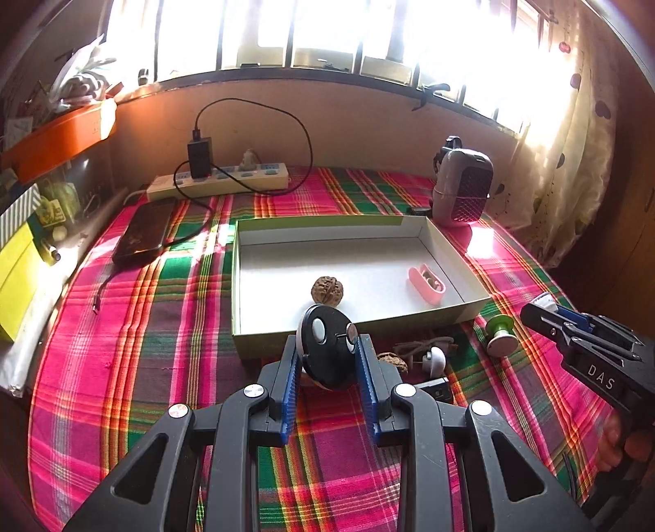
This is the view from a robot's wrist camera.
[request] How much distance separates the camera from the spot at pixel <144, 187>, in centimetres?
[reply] 40.5 cm from the camera.
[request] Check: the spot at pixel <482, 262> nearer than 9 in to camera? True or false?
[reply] false
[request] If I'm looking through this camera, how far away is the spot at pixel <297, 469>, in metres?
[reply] That's 0.128 m.
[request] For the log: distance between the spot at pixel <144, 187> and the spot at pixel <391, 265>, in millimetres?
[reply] Roughly 510 mm.
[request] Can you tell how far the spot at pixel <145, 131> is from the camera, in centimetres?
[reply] Its depth is about 35.1 cm.
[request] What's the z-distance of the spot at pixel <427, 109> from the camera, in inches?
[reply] 17.6 in.
